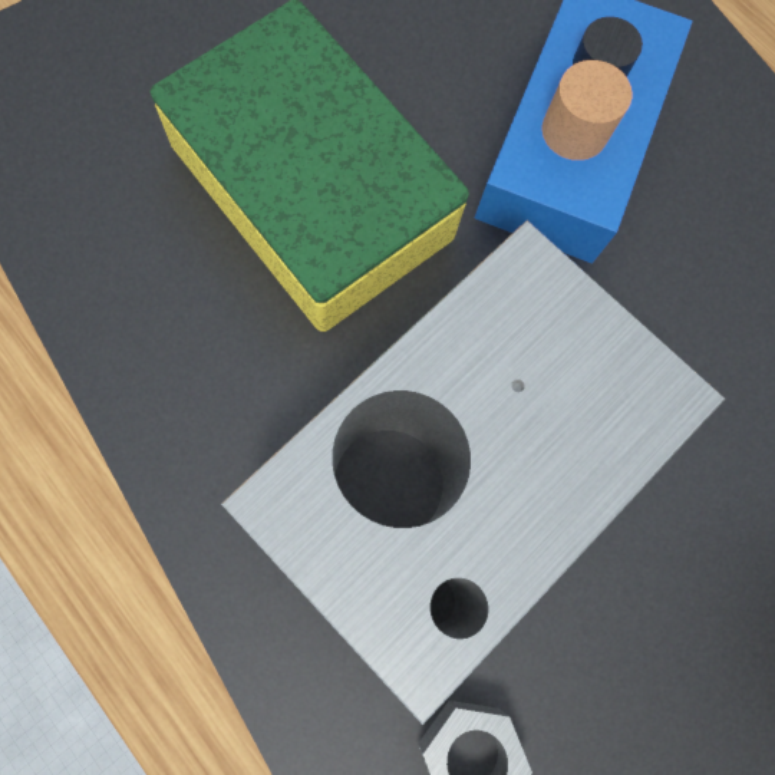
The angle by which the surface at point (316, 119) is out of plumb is 90 deg.
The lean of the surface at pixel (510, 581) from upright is 90 deg.
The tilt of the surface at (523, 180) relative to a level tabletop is 0 deg.
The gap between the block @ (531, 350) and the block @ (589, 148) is 1 inch.
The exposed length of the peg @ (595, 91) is 1 inch.
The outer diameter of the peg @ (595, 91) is 1 inch.
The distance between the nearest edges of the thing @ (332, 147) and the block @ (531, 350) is 1 inch.
